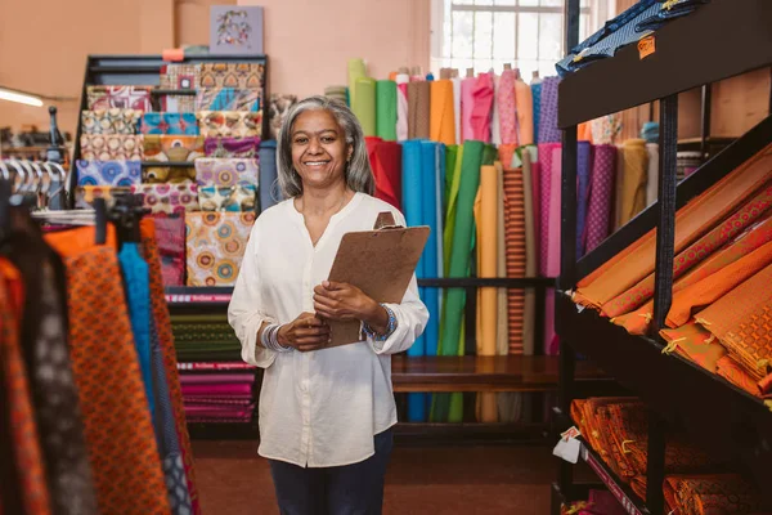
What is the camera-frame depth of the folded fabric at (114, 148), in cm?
414.8
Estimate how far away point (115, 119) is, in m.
4.203
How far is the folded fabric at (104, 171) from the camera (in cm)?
404.7
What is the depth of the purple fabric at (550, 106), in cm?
391.6
